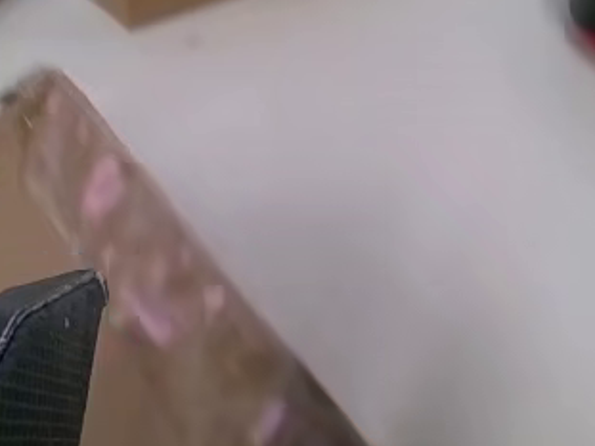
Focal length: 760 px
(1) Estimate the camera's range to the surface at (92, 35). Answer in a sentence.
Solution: The distance from the camera to the surface at (92, 35) is 386 mm.
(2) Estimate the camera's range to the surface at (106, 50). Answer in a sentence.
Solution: The distance from the camera to the surface at (106, 50) is 373 mm.
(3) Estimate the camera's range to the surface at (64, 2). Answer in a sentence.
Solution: The distance from the camera to the surface at (64, 2) is 415 mm.
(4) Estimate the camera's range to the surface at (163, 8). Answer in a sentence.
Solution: The distance from the camera to the surface at (163, 8) is 406 mm.
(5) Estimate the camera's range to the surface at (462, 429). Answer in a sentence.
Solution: The distance from the camera to the surface at (462, 429) is 204 mm.
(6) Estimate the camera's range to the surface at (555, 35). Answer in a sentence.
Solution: The distance from the camera to the surface at (555, 35) is 375 mm.
